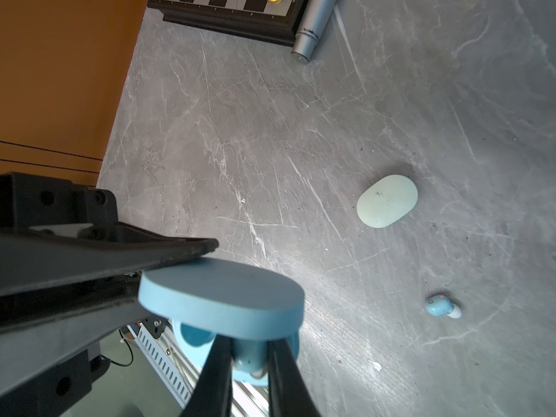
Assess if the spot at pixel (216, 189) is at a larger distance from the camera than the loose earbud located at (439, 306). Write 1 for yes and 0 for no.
1
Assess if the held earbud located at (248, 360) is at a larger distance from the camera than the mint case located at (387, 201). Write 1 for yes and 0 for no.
0
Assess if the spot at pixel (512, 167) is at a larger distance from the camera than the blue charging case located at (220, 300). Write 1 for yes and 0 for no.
1
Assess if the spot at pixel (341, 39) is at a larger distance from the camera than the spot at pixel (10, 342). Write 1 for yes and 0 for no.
1
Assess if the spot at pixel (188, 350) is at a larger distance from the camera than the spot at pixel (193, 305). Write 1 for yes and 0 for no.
1
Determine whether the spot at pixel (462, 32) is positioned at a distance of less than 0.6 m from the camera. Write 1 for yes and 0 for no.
1
